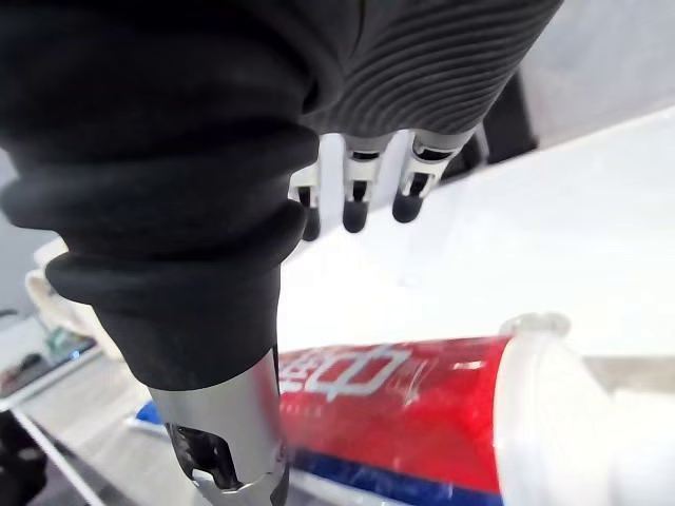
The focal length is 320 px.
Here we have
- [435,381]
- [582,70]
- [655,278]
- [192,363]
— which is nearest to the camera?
[192,363]

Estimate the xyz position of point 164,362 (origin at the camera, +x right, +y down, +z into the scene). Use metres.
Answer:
(-0.031, 0.018, 0.060)

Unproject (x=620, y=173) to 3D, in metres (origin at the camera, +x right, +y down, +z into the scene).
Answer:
(0.240, -0.074, 0.260)

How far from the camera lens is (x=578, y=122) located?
1.126 ft

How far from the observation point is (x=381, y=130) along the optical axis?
0.104m

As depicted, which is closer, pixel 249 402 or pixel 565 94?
pixel 249 402

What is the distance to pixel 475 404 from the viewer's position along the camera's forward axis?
74mm

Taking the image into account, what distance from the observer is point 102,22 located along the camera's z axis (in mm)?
36

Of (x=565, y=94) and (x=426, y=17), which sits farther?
(x=565, y=94)

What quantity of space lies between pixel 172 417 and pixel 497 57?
105 millimetres

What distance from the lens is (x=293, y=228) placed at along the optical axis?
0.211 ft

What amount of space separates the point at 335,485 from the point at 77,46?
10.0 cm

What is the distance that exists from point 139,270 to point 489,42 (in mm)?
81

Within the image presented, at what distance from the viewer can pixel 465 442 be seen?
7.4cm

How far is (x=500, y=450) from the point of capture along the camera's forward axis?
0.071 meters

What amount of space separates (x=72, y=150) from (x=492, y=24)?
7.7 centimetres

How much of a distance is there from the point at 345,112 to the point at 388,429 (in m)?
0.089

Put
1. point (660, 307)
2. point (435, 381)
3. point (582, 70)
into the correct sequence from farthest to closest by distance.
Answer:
point (582, 70), point (660, 307), point (435, 381)

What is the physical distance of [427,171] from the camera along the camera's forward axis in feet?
0.456

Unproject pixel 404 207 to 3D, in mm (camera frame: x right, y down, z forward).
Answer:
(40, -30, 167)

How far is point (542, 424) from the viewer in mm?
76

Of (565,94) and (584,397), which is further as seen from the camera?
(565,94)
